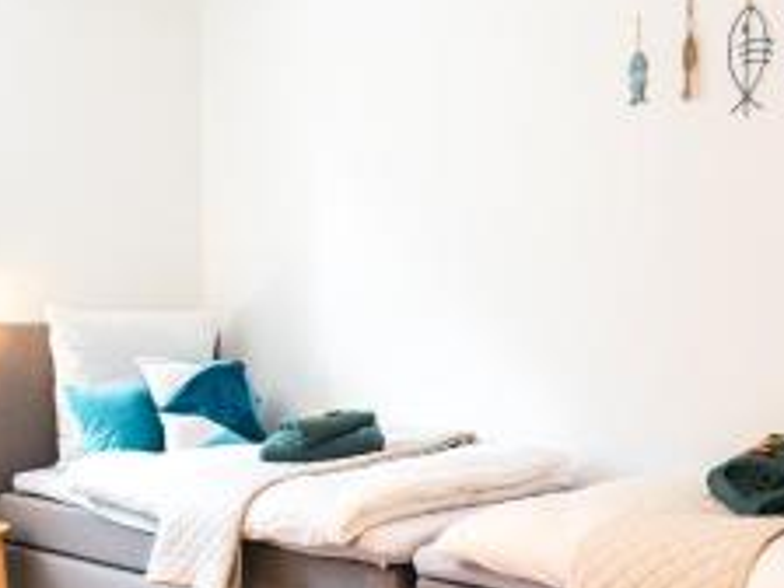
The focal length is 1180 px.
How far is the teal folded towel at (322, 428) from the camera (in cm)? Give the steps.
Edges: (280, 430), (374, 412)
Actual size: about 28.3 cm
Size in the image = sqrt((374 - 280)^2 + (430 - 412)^2) = 96 px
Depth = focal length * actual size / size in the image = 1180 * 28.3 / 96 = 347.9 cm
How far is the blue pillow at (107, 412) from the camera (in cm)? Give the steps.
Edges: (66, 416), (159, 416)
Actual size: about 30.7 cm
Size in the image = 159 - 66 = 93 px
Depth = focal length * actual size / size in the image = 1180 * 30.7 / 93 = 389.5 cm
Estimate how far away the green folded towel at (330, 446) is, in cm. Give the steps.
Edges: (259, 450), (384, 441)
Actual size: about 36.7 cm
Size in the image = sqrt((384 - 259)^2 + (450 - 441)^2) = 125 px
Depth = focal length * actual size / size in the image = 1180 * 36.7 / 125 = 346.4 cm
